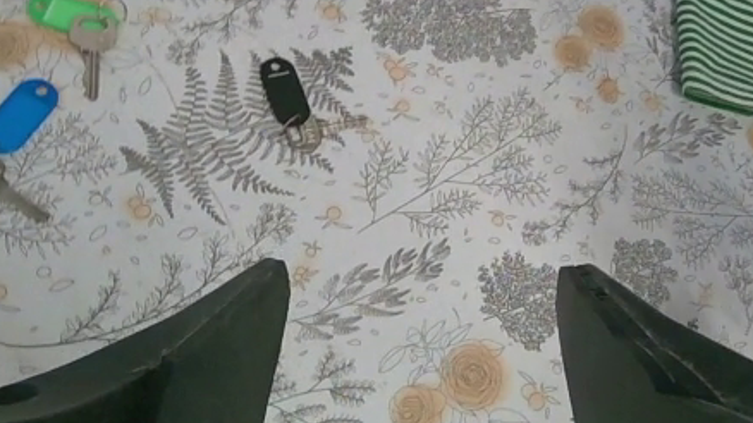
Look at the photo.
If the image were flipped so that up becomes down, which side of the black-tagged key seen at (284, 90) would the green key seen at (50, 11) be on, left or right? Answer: left
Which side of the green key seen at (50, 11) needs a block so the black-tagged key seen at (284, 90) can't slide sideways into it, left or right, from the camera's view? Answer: right
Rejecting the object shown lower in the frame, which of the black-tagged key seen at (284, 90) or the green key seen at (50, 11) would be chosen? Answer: the green key
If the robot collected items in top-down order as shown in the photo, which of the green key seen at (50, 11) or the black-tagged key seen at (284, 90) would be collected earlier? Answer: the green key
